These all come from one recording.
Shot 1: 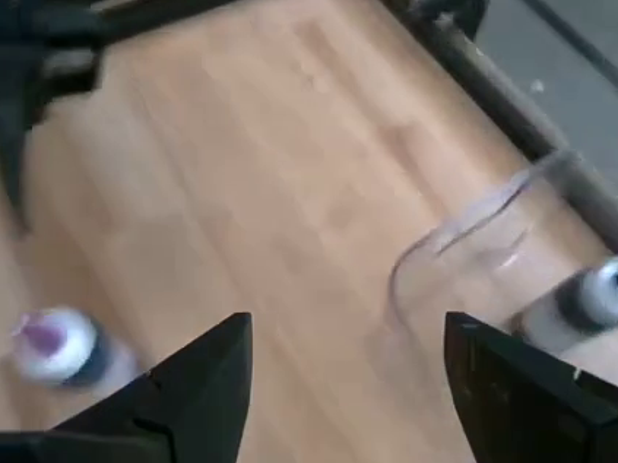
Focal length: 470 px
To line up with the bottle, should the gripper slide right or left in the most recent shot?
Right.
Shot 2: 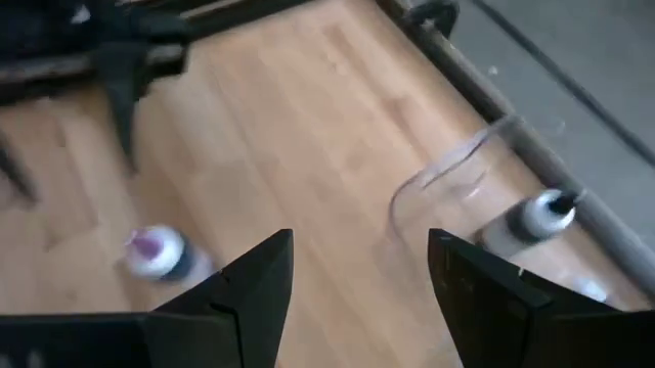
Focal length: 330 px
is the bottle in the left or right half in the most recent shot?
Right.
